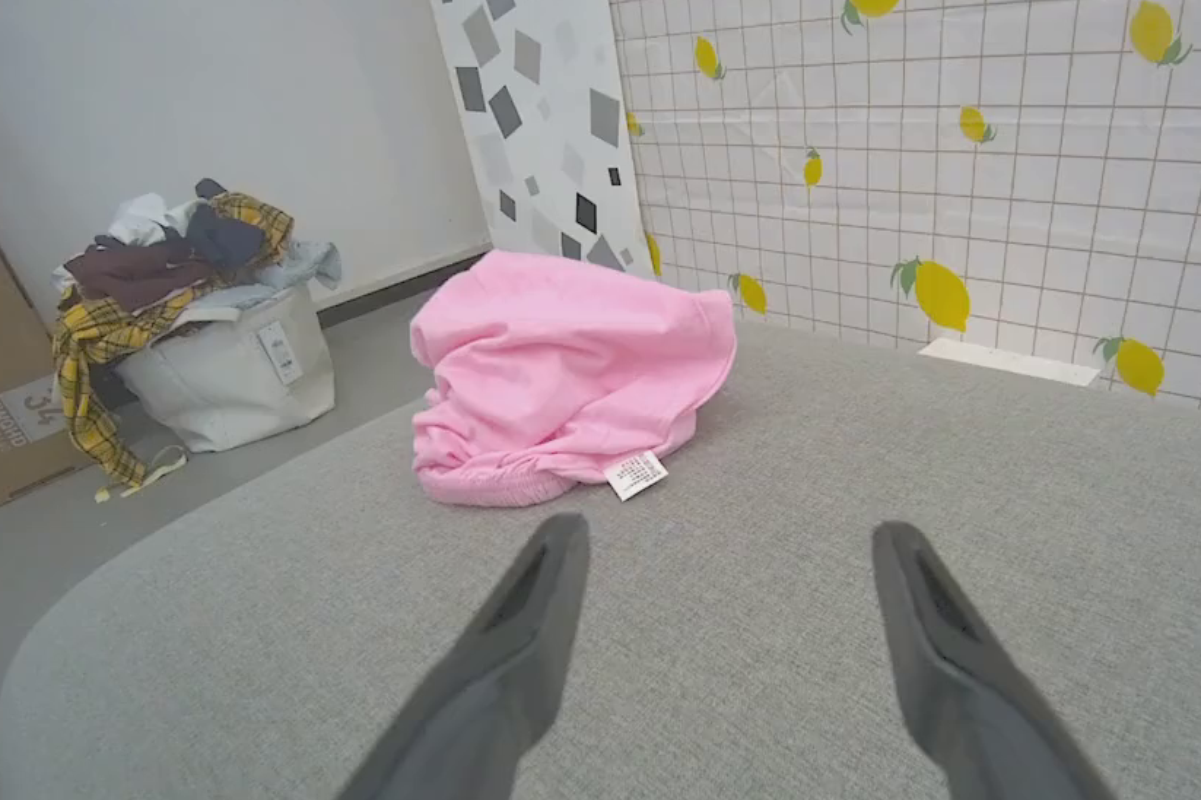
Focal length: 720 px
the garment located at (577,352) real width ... 0.147 meters
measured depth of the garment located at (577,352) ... 0.355 meters
